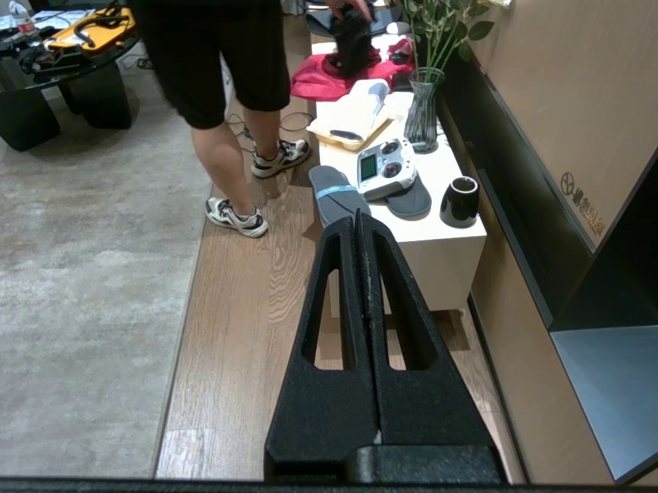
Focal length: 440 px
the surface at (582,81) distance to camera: 0.76 m
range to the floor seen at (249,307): 1.41 m
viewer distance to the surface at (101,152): 2.03 m
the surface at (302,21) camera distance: 3.01 m
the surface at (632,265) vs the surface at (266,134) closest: The surface at (632,265)
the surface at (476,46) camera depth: 1.19 m
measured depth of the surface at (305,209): 1.72 m
